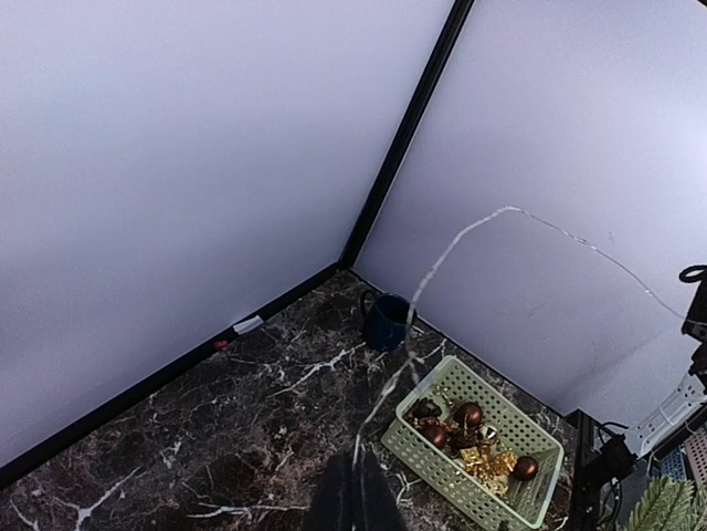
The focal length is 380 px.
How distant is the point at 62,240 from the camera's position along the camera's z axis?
28.4cm

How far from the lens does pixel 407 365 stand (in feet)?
2.402

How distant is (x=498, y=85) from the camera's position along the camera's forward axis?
679 millimetres

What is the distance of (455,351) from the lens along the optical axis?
0.821m

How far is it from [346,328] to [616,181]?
2.083ft

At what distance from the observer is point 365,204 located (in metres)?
0.898

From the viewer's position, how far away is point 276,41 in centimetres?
37.2

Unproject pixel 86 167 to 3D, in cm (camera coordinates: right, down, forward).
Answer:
(-22.4, -8.6, 27.0)

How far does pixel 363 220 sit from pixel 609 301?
2.005 ft

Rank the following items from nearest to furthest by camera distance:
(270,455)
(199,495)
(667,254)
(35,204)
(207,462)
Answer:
(35,204), (199,495), (207,462), (270,455), (667,254)

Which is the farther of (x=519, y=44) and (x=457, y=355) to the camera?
(x=457, y=355)

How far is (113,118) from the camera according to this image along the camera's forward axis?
0.267 m

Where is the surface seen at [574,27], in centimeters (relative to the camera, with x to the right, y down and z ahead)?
(45.8, -47.5, 54.8)

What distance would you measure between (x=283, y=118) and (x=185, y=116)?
16.3 centimetres

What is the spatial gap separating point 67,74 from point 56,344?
0.929 feet

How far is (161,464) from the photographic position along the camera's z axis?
40.6 centimetres

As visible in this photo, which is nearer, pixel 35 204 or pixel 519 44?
pixel 35 204

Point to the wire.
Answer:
(435, 267)
